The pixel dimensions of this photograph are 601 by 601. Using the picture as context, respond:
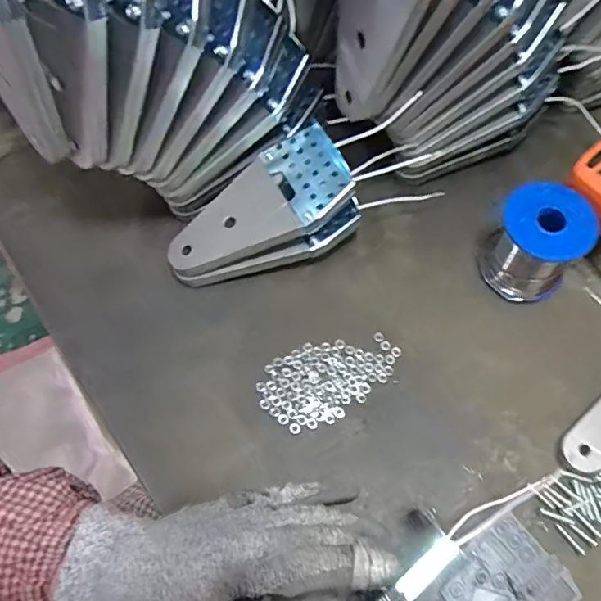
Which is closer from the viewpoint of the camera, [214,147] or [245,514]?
[245,514]

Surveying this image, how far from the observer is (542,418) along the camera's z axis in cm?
31.4

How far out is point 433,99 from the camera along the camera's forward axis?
348 millimetres

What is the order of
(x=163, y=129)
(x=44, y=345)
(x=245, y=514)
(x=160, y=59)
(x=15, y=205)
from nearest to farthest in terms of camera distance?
(x=245, y=514), (x=160, y=59), (x=163, y=129), (x=15, y=205), (x=44, y=345)

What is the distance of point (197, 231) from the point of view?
0.371m

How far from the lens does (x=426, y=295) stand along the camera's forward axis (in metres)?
0.368

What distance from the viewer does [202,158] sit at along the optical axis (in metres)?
0.363

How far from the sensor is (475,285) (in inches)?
14.65

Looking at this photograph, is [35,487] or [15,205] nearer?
[35,487]

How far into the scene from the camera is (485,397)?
0.326m

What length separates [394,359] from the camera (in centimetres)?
34.3

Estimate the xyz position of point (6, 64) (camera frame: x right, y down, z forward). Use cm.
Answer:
(-14.6, -11.7, 29.1)

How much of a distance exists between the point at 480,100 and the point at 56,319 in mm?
358

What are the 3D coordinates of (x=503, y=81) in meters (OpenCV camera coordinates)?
(0.145, -0.153, 0.351)

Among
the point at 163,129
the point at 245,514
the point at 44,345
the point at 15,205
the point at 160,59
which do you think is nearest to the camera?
the point at 245,514

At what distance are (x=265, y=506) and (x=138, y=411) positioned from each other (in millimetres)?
118

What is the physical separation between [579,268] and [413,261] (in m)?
0.131

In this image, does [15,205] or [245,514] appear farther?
[15,205]

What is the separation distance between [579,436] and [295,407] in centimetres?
19.3

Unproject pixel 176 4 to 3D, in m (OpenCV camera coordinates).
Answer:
(-0.062, -0.152, 0.290)

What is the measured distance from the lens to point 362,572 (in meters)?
0.215

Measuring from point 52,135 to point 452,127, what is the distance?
10.51 inches

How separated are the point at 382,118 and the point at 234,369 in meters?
0.200
